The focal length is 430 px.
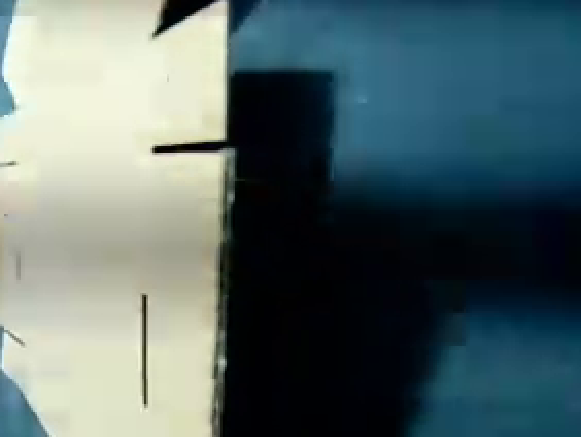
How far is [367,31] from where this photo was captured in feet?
0.358

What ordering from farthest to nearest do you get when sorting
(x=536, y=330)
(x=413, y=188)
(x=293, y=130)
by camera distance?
(x=293, y=130) → (x=413, y=188) → (x=536, y=330)

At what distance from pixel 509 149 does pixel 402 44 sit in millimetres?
38

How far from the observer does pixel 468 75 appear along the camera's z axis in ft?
0.306

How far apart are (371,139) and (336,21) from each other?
37 millimetres

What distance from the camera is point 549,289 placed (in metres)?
0.080

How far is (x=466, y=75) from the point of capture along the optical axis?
0.094m

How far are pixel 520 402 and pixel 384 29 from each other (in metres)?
0.095

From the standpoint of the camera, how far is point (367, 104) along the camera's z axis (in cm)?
11.0

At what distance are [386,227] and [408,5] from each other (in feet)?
0.195

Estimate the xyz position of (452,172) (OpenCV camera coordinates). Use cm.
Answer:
(3.8, -1.2, 9.6)

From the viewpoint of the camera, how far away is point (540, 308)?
81 mm

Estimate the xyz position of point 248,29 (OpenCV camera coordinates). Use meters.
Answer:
(-0.011, -0.064, 0.135)

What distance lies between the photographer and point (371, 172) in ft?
0.356

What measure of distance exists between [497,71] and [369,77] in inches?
1.33

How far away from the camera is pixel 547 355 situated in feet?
0.259

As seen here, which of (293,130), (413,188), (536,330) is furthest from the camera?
(293,130)

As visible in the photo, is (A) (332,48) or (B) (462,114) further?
(A) (332,48)

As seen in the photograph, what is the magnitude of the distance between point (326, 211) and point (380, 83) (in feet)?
0.122

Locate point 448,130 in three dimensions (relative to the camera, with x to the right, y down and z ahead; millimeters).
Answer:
(37, -22, 97)

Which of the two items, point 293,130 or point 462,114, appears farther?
point 293,130

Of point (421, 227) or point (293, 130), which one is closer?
point (421, 227)

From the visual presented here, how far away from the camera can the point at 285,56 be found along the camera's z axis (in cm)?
12.6
